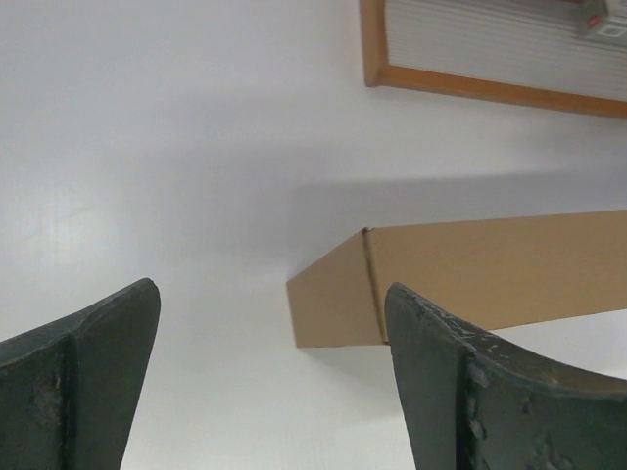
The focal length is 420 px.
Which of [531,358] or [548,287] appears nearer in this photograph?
[531,358]

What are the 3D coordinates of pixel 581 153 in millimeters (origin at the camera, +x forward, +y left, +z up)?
(536, -328, 100)

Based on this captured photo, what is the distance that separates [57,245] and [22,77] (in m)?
0.16

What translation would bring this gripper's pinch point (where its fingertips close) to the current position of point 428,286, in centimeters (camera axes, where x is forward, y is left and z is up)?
(8.1, -7.7, -0.9)

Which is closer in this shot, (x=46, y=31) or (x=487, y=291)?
(x=487, y=291)

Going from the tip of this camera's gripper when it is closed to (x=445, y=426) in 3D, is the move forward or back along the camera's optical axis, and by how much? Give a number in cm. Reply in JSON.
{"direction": "back", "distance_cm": 5.4}

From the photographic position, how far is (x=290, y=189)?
1.362 ft

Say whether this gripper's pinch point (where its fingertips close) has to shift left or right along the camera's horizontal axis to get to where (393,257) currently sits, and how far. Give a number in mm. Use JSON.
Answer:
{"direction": "right", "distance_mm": 57}

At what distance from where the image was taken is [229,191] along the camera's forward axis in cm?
39.7

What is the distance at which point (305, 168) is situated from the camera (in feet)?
1.39

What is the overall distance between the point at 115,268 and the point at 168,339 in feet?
0.25

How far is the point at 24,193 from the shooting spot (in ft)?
1.13

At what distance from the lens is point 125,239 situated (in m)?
0.36

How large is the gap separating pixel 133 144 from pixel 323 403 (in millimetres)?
292

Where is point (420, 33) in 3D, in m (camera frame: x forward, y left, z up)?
(0.501, -0.124, 0.235)

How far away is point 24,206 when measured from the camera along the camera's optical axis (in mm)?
343

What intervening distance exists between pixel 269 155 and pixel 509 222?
0.24 metres

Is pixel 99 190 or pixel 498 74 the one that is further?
pixel 498 74

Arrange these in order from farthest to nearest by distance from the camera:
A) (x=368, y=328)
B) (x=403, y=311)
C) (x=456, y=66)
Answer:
(x=456, y=66), (x=368, y=328), (x=403, y=311)

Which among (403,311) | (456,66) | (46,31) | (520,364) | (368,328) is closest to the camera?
(520,364)

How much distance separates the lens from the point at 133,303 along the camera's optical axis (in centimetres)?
12.1

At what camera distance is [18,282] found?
32.7 centimetres

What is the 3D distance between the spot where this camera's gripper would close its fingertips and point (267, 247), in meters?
0.25

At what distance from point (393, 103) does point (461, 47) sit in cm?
12.4

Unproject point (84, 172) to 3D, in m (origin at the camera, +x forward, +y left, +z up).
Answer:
(0.364, 0.204, 0.055)

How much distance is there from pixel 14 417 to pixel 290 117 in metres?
0.40

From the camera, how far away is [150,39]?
0.41 metres
